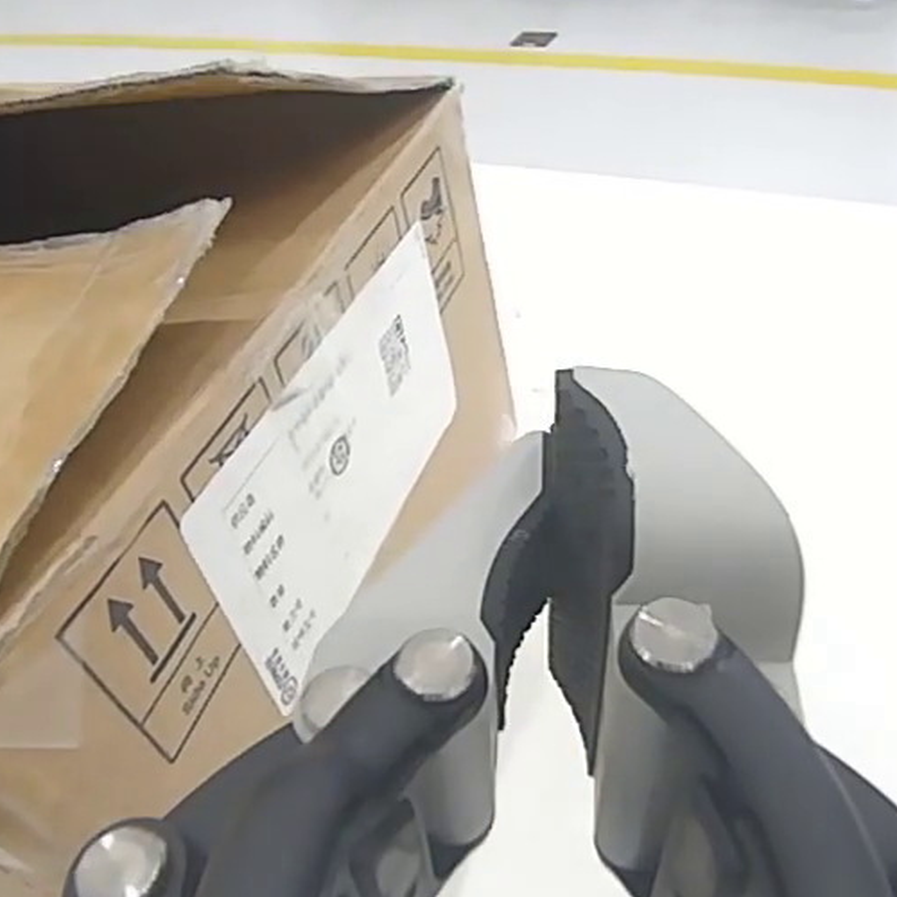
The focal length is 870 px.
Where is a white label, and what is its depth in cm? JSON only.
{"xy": [289, 528], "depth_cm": 20.8}
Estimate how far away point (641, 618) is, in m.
0.089
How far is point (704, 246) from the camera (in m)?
0.493
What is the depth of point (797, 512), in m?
0.351
